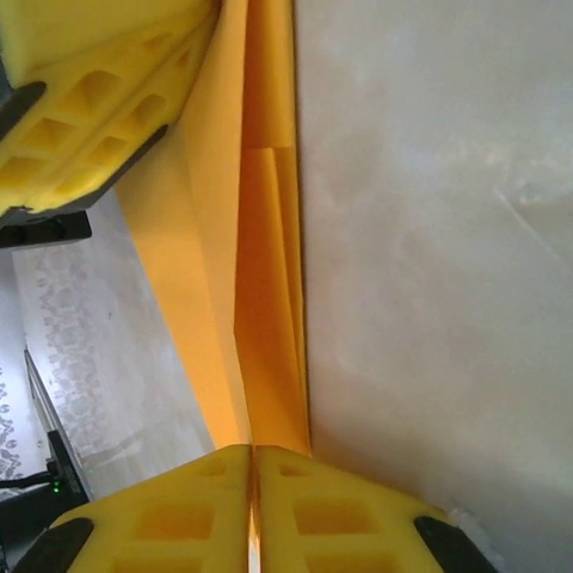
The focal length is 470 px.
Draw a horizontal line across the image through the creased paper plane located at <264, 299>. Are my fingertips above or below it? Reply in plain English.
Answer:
The fingertips appear below the creased paper plane located at <264, 299> in the image.
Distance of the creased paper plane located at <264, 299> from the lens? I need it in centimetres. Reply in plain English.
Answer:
Relative to the camera, the creased paper plane located at <264, 299> sits at a depth of 9.5 cm.
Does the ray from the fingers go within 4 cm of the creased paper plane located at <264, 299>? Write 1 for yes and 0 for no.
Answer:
1
